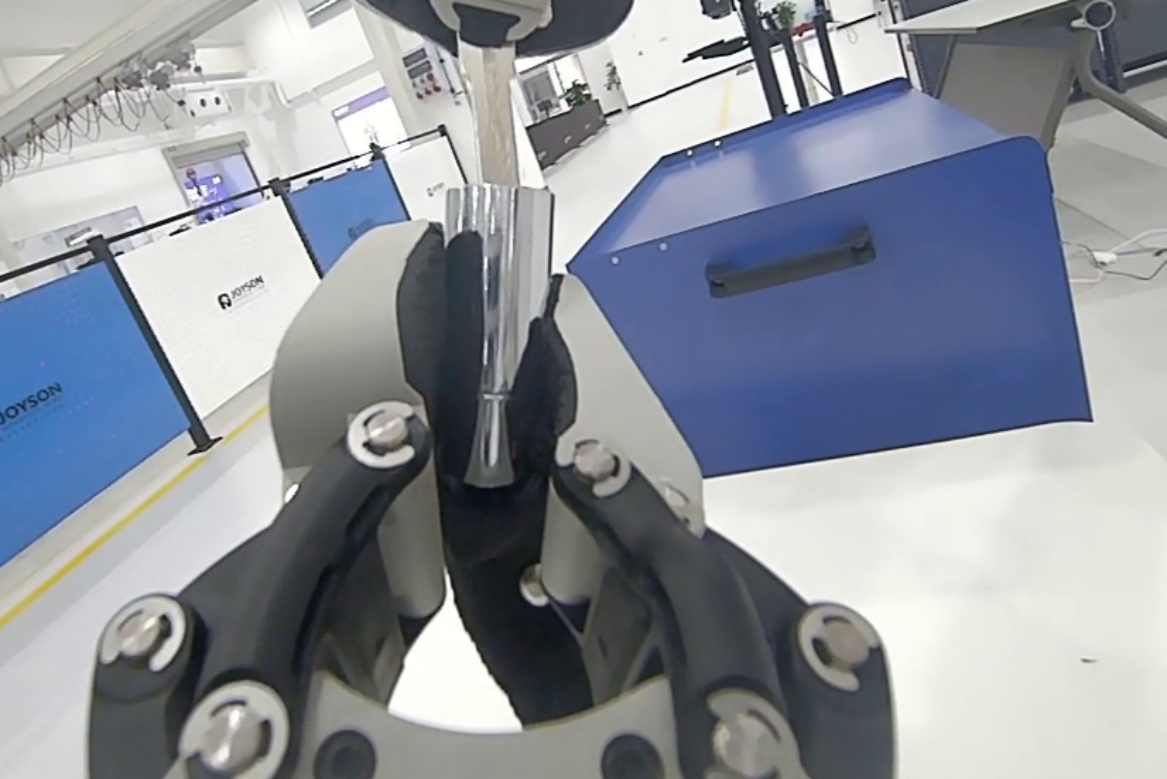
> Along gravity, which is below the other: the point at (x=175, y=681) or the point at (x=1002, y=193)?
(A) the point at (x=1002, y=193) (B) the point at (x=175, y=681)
A
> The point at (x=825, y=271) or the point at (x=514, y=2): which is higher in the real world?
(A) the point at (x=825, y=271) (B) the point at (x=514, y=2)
B
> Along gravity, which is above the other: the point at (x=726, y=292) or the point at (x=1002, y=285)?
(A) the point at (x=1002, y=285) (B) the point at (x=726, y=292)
B
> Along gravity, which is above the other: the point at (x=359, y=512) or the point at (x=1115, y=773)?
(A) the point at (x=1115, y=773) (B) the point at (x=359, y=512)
B
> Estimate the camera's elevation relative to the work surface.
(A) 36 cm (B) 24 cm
A
